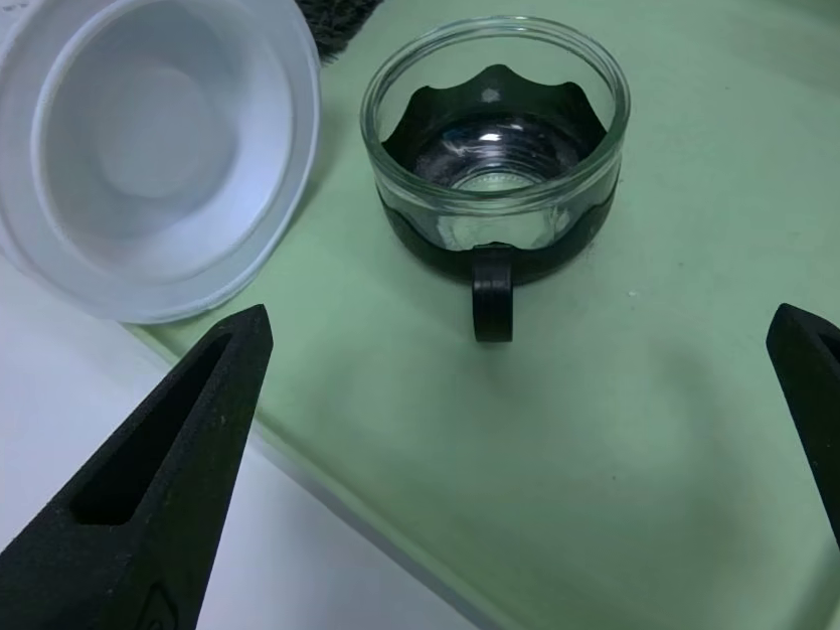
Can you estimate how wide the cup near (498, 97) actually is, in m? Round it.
Around 0.08 m
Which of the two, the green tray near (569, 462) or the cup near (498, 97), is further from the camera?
The cup
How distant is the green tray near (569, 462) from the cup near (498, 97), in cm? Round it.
Around 12 cm
